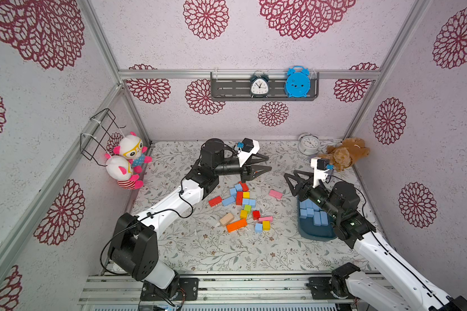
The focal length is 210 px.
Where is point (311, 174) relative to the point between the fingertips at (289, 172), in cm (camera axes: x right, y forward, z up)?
6.5, -2.7, -0.4
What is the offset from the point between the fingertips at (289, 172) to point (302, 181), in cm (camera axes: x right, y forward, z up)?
1.7, -8.7, -2.4
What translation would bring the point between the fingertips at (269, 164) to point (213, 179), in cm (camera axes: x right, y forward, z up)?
-17.9, -8.0, -4.3
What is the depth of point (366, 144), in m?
1.111
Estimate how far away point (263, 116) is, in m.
1.166
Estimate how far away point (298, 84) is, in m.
0.916
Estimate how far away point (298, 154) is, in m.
1.183
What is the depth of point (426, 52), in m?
0.749
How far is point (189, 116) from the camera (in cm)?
114.4
